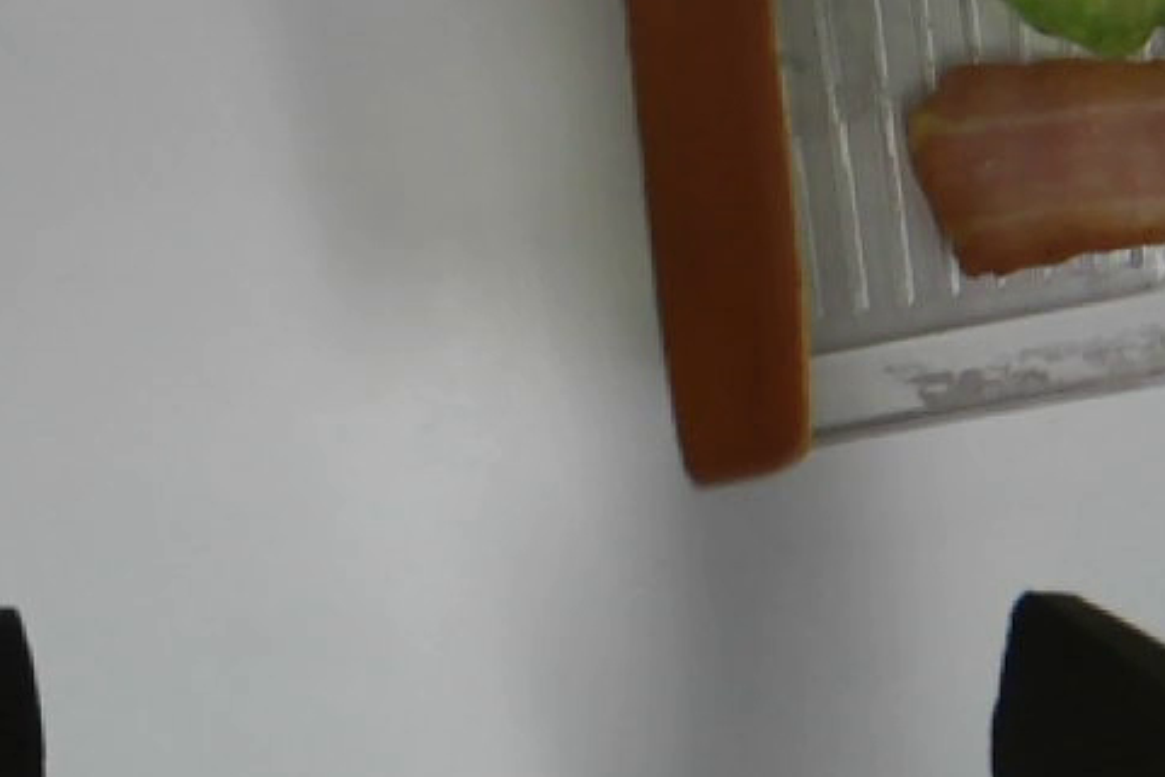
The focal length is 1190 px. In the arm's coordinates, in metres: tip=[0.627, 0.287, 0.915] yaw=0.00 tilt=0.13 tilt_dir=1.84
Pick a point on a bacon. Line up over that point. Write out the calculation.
Bacon: pixel (1049, 158)
Going straight down, the gripper lands at: (528, 321)
Gap right in the image ≈ 0.123 m
Gap up in the image ≈ 0.043 m
Image right, in the arm's axes = (cos(yaw), sin(yaw)) = (cos(0.00), sin(0.00)) = (1.000, 0.000)
Image up, in the arm's axes = (-sin(yaw), cos(yaw)) = (0.000, 1.000)
Move = gap right × image right + gap up × image up = 0.123 × (1.000, 0.000) + 0.043 × (0.000, 1.000) = (0.123, 0.043) m
New position = tip + move = (0.627, 0.287) + (0.123, 0.043) = (0.750, 0.330) m
Length of the move = √(0.123² + 0.043²) = 0.130 m
Lined up before moving (within 0.02 m)? 0.130 ≥ 0.02, so no
